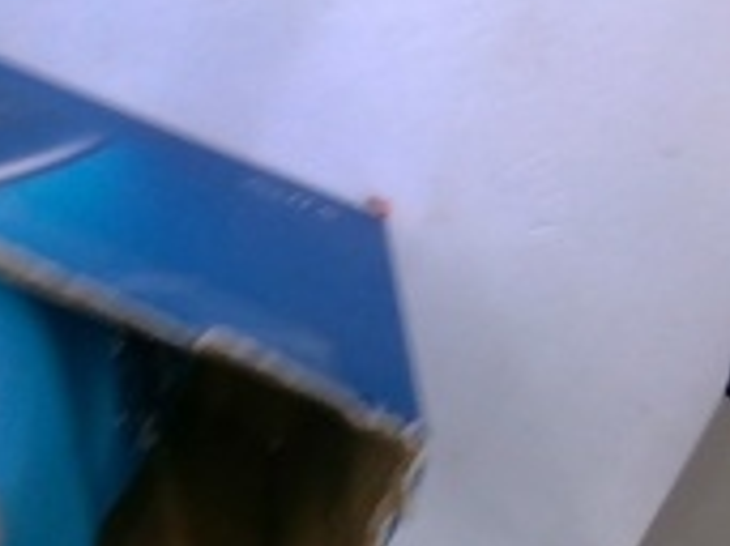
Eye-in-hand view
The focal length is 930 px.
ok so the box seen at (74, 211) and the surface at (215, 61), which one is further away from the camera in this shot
surface at (215, 61)

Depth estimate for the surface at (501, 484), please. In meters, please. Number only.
0.366

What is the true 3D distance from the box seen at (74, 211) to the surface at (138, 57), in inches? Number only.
5.3

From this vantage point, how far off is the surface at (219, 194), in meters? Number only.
0.265

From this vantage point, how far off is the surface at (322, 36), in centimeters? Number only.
31.1

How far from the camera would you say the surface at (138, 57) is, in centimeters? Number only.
31.0

